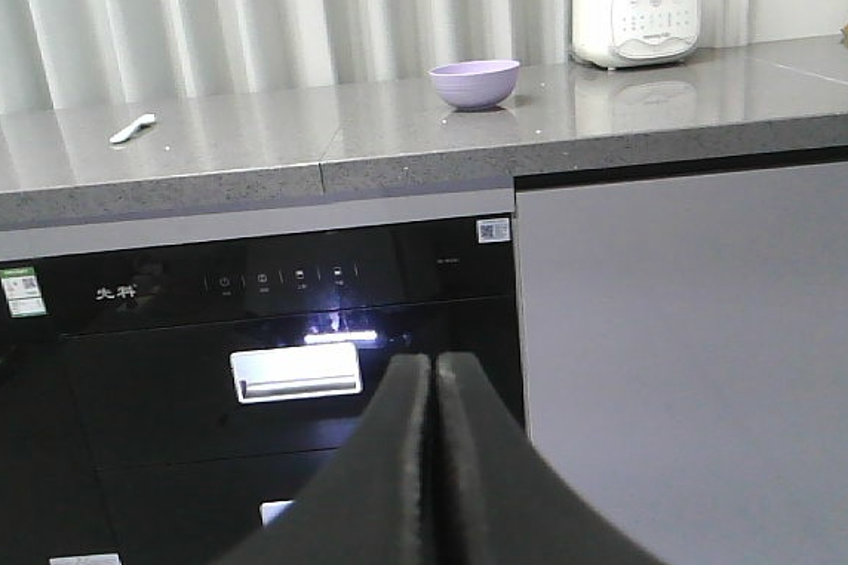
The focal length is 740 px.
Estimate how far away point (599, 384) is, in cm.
101.4
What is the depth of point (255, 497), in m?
1.063
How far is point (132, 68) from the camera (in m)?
1.488
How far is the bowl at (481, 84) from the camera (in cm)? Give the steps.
Actual size ≈ 11.9 cm
Endpoints: (437, 90), (515, 80)
Size in the image = √((515 − 437)² + (90 − 80)²) = 79 px
Depth = focal length × actual size / size in the image = 740 × 11.9 / 79 = 111.5 cm
